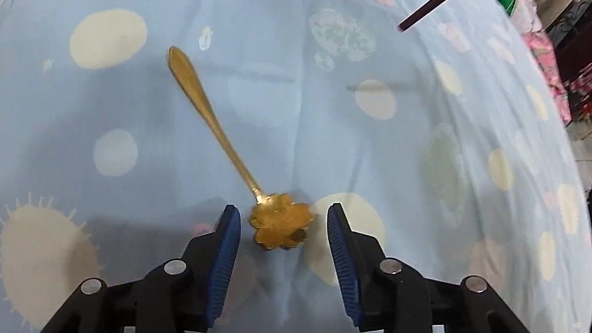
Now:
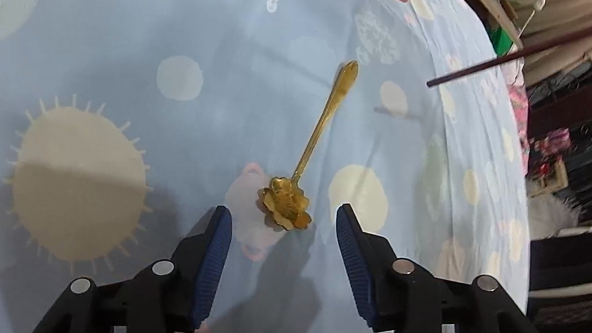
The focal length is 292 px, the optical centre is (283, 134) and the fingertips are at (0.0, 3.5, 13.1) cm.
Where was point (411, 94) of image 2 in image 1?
[398, 85]
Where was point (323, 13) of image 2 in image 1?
[269, 29]
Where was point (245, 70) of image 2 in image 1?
[180, 124]
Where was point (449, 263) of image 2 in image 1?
[484, 265]
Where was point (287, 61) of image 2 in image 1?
[229, 100]
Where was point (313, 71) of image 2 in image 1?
[261, 101]
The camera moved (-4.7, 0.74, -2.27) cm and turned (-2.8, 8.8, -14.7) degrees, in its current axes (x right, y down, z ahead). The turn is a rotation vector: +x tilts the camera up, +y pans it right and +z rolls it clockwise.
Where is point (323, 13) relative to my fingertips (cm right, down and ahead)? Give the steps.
Same point in image 1: (269, 29)
Lens distortion: small
Without the rotation = (269, 29) rotated by (2.8, -8.8, 14.7) degrees = (253, 5)
Parallax in x = 253 − 323 = -70 px
Pixels from centre = 253 − 283 = -30 px
Depth = (focal length × move right − pixels from centre × move ahead) / parallax = (292 × (-4.7) − (-30) × (-2.27)) / (-70) = (-1372.4 − 68.1) / (-70) = -1440.5 / (-70) = 20.6 cm
Right of the camera ≈ 3.1 cm
Down from the camera ≈ -9.1 cm
From the fingertips = (right, down, depth) − fingertips = (3.1, -9.1, 20.6) − (0.0, 3.5, 13.1) = (3.1, -12.6, 7.5) cm
Between the fingers? no
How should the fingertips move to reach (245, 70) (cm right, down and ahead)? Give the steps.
Same point in image 1: (180, 124)
Lens distortion: small
Without the rotation = (180, 124) rotated by (2.8, -8.8, 14.7) degrees = (134, 75)
Parallax in x = 134 − 245 = -111 px
Pixels from centre = 134 − 283 = -149 px
Depth = (focal length × move right − pixels from centre × move ahead) / parallax = (292 × (-4.7) − (-149) × (-2.27)) / (-111) = (-1372.4 − 338.23) / (-111) = -1710.63 / (-111) = 15.4 cm
Right of the camera ≈ -2.1 cm
Down from the camera ≈ -3.5 cm
From the fingertips = (right, down, depth) − fingertips = (-2.1, -3.5, 15.4) − (0.0, 3.5, 13.1) = (-2.1, -7.0, 2.3) cm
Between the fingers? no
